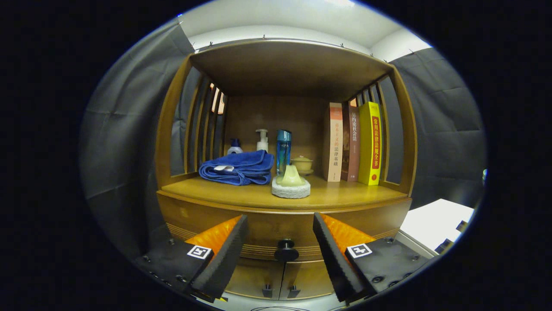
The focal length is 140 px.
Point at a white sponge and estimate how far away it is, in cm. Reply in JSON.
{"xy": [290, 192], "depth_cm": 25.2}
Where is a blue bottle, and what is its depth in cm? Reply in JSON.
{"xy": [284, 134], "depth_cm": 51.4}
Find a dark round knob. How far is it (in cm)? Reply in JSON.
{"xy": [286, 254], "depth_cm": 17.4}
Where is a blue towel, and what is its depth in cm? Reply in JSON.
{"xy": [252, 163], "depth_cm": 35.9}
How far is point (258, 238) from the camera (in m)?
0.21
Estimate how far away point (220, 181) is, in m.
0.34
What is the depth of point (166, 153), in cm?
24.3
